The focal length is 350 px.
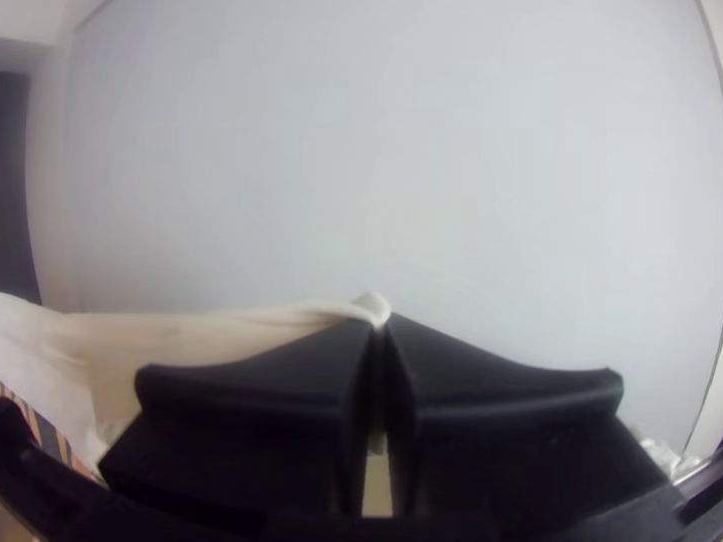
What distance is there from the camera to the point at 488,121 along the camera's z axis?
38.6cm

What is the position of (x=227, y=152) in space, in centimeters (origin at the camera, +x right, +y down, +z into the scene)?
(-18.1, -15.3, 41.5)

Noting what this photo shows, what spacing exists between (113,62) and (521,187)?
2.253ft

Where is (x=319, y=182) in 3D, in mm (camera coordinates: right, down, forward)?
(-52, -109, 415)

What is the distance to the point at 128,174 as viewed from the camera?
0.433 m

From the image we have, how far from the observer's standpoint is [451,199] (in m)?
0.410

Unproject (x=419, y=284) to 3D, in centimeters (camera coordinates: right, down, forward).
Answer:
(7.3, 1.8, 43.5)

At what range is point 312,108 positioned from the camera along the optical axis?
39.7 centimetres

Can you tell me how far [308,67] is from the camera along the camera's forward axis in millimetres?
386

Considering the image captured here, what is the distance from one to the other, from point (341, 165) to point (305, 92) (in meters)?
0.108

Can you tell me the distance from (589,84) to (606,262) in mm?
262

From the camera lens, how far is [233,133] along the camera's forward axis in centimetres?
41.0

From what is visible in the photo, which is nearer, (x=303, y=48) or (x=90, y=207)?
(x=303, y=48)

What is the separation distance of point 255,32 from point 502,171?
1.275 feet

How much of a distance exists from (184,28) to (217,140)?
0.210 m

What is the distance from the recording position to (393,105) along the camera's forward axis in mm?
390

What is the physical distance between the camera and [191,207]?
43.4 centimetres

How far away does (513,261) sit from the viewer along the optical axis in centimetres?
42.1

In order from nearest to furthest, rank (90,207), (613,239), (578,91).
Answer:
1. (578,91)
2. (613,239)
3. (90,207)

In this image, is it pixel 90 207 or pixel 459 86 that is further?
pixel 90 207

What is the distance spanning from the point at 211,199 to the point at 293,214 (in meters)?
0.121

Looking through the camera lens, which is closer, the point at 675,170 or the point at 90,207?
the point at 675,170

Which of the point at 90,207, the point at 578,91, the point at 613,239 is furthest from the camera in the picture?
the point at 90,207
